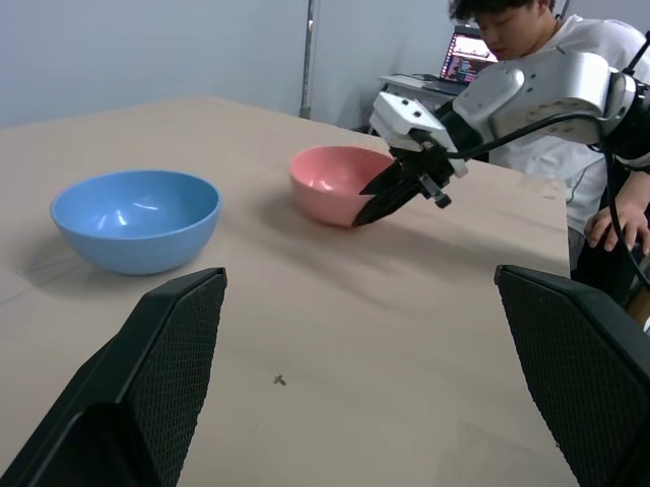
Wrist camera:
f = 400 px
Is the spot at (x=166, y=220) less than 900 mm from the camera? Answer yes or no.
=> yes
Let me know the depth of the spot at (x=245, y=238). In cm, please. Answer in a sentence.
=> Seen from the camera, the spot at (x=245, y=238) lies at a depth of 39.8 cm.
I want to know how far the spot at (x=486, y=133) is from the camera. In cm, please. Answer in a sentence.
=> Along the camera's viewing axis, the spot at (x=486, y=133) is 35.4 cm out.
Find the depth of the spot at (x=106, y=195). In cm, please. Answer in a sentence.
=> The z-distance from the camera to the spot at (x=106, y=195) is 37.3 cm.
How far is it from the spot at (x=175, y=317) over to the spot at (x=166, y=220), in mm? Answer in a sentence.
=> Taking depth into account, the spot at (x=175, y=317) and the spot at (x=166, y=220) are 354 mm apart.
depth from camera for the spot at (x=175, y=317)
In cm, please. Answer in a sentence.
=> The spot at (x=175, y=317) is at a depth of 7.1 cm.
